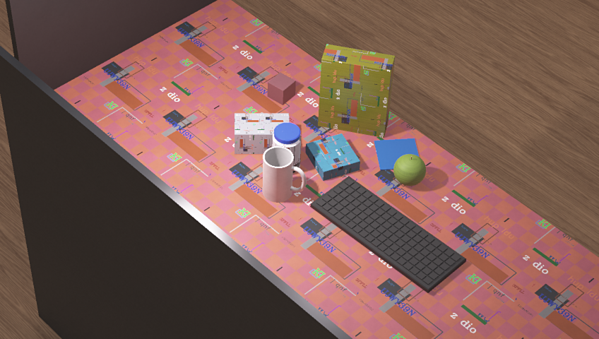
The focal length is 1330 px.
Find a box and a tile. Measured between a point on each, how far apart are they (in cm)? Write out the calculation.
Box: at (355, 90), depth ≈ 316.5 cm
Tile: at (393, 151), depth ≈ 321.6 cm
Gap in the image plane ≈ 17.1 cm
Depth gap = 321.6 − 316.5 = 5.1 cm
Distance = √(gap in the image plane² + depth gap²) = √(17.1² + 5.1²) = 17.8 cm
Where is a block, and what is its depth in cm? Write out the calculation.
Pixel: (281, 88)
Opposite edges: (268, 81), (294, 95)
Size in pixels = √((294 − 268)² + (95 − 81)²) = 30 px
Physical size ≈ 7.7 cm
Depth = focal length × physical size / size in pixels = 1330 × 7.7 / 30 = 341.4 cm
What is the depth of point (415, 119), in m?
4.487
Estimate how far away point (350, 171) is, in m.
3.159
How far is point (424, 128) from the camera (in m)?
4.457
